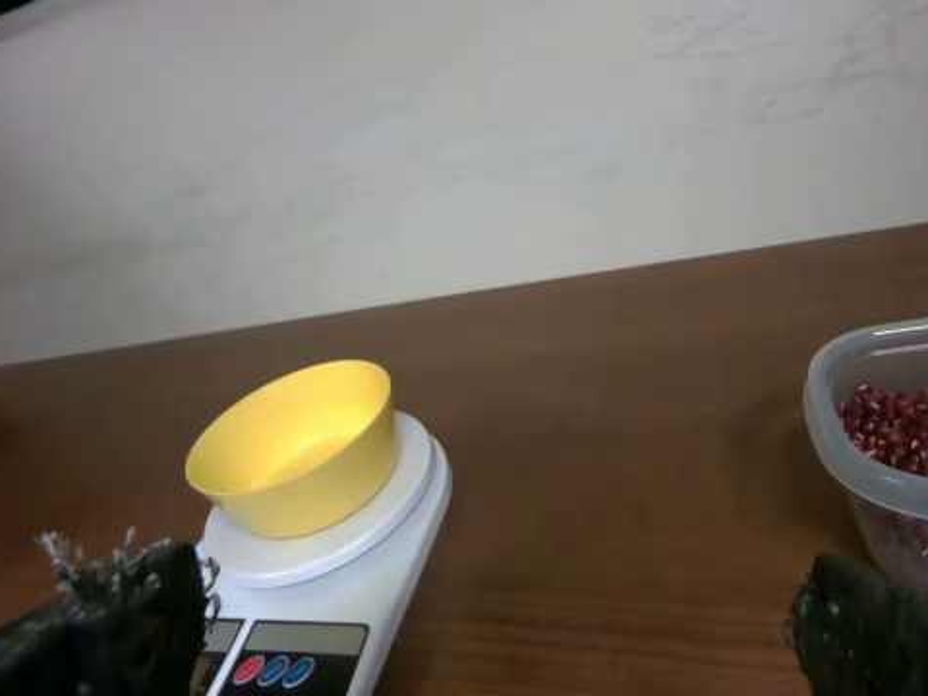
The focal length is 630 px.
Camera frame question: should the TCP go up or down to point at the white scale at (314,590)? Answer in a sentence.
Seen from the hand camera, aiming at the white scale calls for a shift down.

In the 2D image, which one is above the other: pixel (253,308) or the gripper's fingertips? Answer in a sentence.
In the 2D image, pixel (253,308) is above the gripper's fingertips.

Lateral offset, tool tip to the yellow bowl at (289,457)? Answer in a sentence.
The lateral move that lines the hand up with the yellow bowl at (289,457) is 143 mm to the left.

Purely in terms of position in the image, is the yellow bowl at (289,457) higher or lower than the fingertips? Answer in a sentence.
In the image, the yellow bowl at (289,457) appears higher than the fingertips.

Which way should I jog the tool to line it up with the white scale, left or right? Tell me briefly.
Measured against the claw, the white scale lies left.

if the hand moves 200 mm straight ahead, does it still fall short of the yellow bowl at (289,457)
yes

